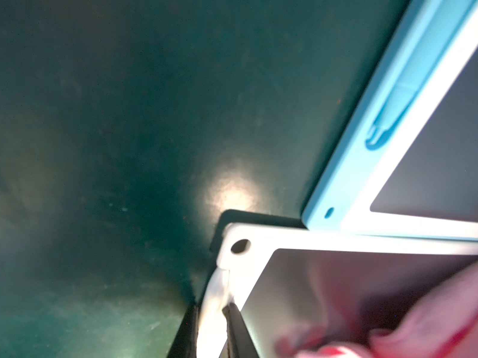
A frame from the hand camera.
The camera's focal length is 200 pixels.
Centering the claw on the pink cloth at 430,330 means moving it 15.4 centimeters right and 6.6 centimeters down.
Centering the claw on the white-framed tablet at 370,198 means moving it 6.2 centimeters right and 4.6 centimeters up.
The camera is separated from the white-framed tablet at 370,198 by 8.0 centimeters.
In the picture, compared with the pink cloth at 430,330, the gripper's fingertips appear higher.
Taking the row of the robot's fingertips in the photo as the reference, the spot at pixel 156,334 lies below it.
